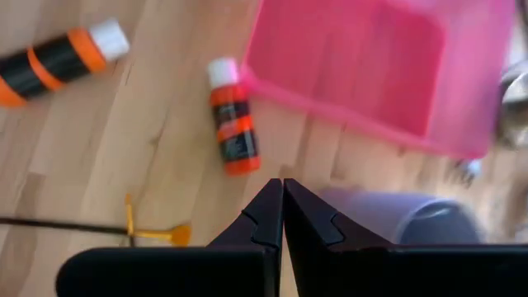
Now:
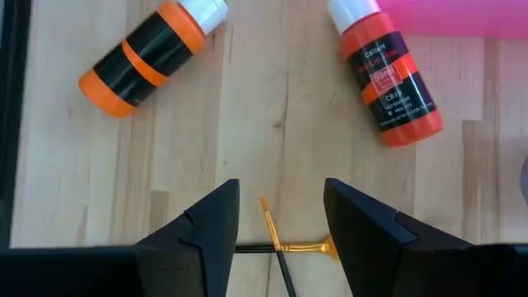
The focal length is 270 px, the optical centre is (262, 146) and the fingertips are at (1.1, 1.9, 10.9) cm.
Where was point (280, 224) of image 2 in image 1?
[138, 215]
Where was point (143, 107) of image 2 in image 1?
[36, 103]
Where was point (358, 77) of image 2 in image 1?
[216, 121]
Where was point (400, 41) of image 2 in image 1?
[245, 107]
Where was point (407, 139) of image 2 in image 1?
[238, 171]
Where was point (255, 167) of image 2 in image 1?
[127, 170]
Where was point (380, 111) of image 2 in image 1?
[225, 149]
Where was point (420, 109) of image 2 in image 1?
[246, 153]
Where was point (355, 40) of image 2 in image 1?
[218, 97]
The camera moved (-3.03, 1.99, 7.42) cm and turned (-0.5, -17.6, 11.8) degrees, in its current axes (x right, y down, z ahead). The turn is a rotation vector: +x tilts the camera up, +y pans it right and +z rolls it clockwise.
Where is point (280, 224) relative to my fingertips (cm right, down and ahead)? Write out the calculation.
Same point in image 1: (138, 215)
Lens distortion: small
Without the rotation = (138, 215) rotated by (0.5, 17.6, -11.8) degrees = (243, 221)
Disparity in x = 243 - 280 = -37 px
Pixels from centre = 243 - 262 = -19 px
Depth = (focal length * move right - pixels from centre * move ahead) / disparity = (270 * (-3.03) - (-19) * 7.42) / (-37) = (-818.1 - (-140.98)) / (-37) = -677.12 / (-37) = 18.3 cm
Right of the camera = (x - centre x) * depth / focal length = (280 - 262) * 18.3 / 270 = 1.2 cm
Down from the camera = (y - centre y) * depth / focal length = (224 - 146) * 18.3 / 270 = 5.3 cm
From the fingertips = (right, down, depth) - fingertips = (1.2, 5.3, 18.3) - (1.1, 1.9, 10.9) = (0.1, 3.4, 7.4) cm
Between the fingers? no
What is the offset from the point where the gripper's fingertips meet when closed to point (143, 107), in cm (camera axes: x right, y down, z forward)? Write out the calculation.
Same point in image 1: (36, 103)
Lens distortion: small
Without the rotation = (36, 103) rotated by (0.5, 17.6, -11.8) degrees = (147, 140)
Disparity in y = 140 - 107 = 33 px
Pixels from centre = 140 - 146 = -6 px
Depth = (focal length * move down - pixels from centre * move ahead) / disparity = (270 * 1.99 - (-6) * 7.42) / 33 = (537.3 - (-44.52)) / 33 = 581.82 / 33 = 17.6 cm
Right of the camera = (x - centre x) * depth / focal length = (143 - 262) * 17.6 / 270 = -7.8 cm
Down from the camera = (y - centre y) * depth / focal length = (107 - 146) * 17.6 / 270 = -2.5 cm
From the fingertips = (right, down, depth) - fingertips = (-7.8, -2.5, 17.6) - (1.1, 1.9, 10.9) = (-8.9, -4.4, 6.7) cm
Between the fingers? no
